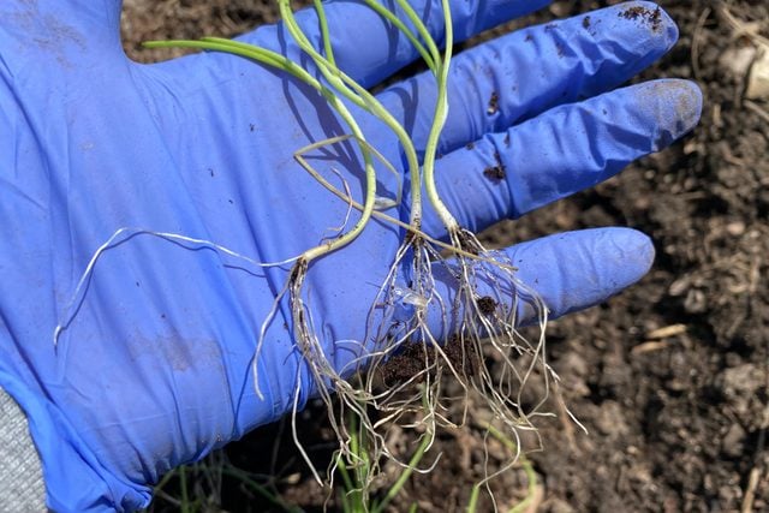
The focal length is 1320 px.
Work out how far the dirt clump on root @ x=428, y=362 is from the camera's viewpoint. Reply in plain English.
The z-distance from the camera to the dirt clump on root @ x=428, y=362 is 34.7 centimetres.

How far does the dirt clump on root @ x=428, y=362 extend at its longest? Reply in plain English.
Based on the photo, the length of the dirt clump on root @ x=428, y=362 is estimated at 2.6 centimetres.

